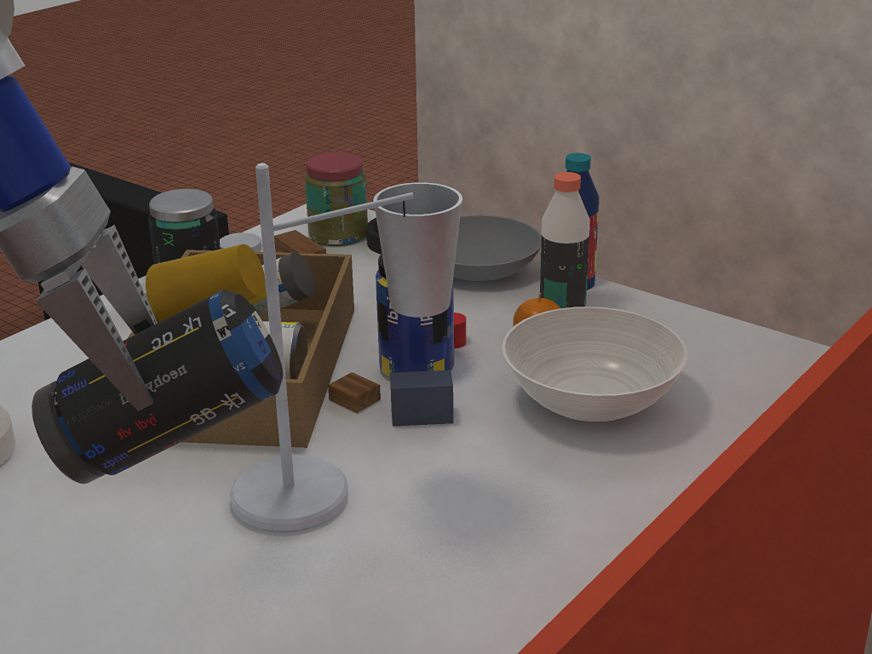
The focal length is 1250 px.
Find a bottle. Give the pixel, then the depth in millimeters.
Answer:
[565,244], 1422 millimeters

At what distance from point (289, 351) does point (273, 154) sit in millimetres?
3072

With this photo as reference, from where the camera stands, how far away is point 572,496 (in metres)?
1.164

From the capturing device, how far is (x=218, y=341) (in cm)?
70.5

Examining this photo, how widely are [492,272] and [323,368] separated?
30.7 cm

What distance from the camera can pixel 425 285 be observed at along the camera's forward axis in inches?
42.75

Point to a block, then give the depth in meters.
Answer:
[421, 398], 1.263 meters

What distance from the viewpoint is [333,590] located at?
1.050 m

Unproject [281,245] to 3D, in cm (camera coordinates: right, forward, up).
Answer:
(-20.2, 163.0, 10.6)

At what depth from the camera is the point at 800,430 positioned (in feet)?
3.559

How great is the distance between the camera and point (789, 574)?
1188 millimetres

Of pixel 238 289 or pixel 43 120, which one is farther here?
pixel 43 120

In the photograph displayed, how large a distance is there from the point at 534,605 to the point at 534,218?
97.2 cm

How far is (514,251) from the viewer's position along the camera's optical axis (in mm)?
1628

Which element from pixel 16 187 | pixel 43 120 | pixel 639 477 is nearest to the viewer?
pixel 16 187

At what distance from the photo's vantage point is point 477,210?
198.0 centimetres

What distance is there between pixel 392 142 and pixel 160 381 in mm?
3717

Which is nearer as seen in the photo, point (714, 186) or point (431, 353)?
point (431, 353)

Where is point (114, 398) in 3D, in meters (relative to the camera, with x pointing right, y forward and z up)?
(-0.183, 0.711, -0.041)
